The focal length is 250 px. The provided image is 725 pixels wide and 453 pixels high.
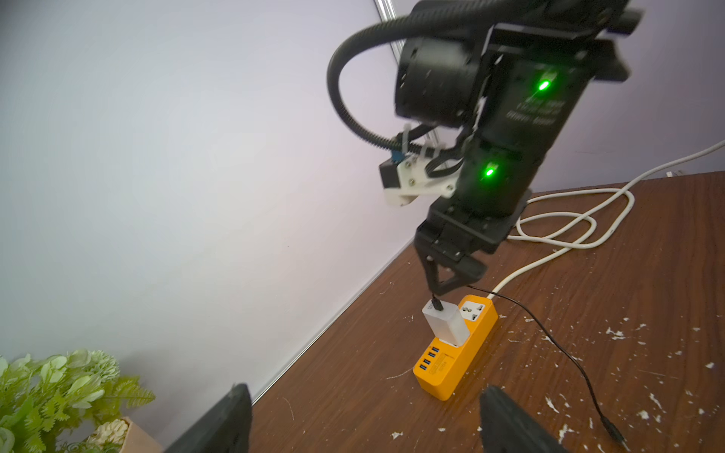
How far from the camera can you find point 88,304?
0.404 m

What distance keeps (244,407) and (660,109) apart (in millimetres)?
692

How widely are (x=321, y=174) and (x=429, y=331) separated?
1.310ft

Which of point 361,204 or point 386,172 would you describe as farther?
point 361,204

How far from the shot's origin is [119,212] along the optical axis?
417mm

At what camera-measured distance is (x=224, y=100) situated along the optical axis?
0.485m

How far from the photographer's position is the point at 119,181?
0.415 meters

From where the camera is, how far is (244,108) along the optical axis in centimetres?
50.4

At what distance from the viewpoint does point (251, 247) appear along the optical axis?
53.1 centimetres

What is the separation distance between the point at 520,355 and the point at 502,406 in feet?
1.053

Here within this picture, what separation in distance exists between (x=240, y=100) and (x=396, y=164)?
0.412 meters

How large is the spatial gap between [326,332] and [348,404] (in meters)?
0.199

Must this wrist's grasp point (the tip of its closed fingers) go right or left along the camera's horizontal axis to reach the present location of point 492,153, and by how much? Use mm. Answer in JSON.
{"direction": "right", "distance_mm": 96}

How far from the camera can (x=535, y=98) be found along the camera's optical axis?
0.157 metres

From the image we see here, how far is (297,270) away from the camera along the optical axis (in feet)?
1.928

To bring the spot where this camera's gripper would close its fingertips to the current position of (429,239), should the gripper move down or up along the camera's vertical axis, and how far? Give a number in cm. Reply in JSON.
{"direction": "up", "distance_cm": 5.6}

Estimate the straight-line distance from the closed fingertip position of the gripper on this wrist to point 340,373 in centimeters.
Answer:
41.0

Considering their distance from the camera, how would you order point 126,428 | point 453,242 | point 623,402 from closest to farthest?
1. point 453,242
2. point 623,402
3. point 126,428

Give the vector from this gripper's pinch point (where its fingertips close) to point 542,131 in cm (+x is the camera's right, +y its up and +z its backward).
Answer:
(11.8, 12.1, -7.1)

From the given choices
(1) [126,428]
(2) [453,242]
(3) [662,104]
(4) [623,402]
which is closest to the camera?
(2) [453,242]

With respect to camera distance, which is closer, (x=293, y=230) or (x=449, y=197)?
(x=449, y=197)

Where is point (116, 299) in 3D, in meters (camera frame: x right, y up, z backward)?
(-0.411, -0.082, -0.423)

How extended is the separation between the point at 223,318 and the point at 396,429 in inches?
14.95

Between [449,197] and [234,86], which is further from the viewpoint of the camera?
[234,86]

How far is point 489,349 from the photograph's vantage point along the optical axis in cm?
36.5

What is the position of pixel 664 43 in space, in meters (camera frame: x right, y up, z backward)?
(0.460, 0.292, -0.390)

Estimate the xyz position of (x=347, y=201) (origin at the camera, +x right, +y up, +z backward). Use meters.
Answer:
(-0.038, 0.104, -0.647)
